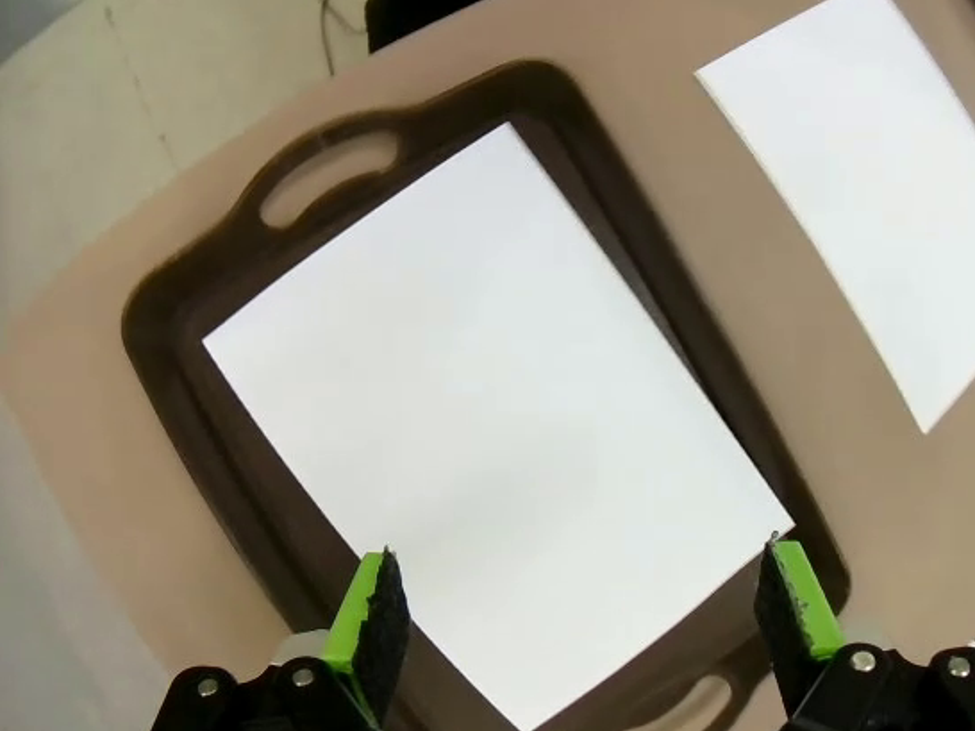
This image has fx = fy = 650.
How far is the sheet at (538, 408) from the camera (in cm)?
36.5
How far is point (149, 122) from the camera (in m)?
1.090
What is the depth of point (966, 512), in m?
0.422
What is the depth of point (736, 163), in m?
0.385
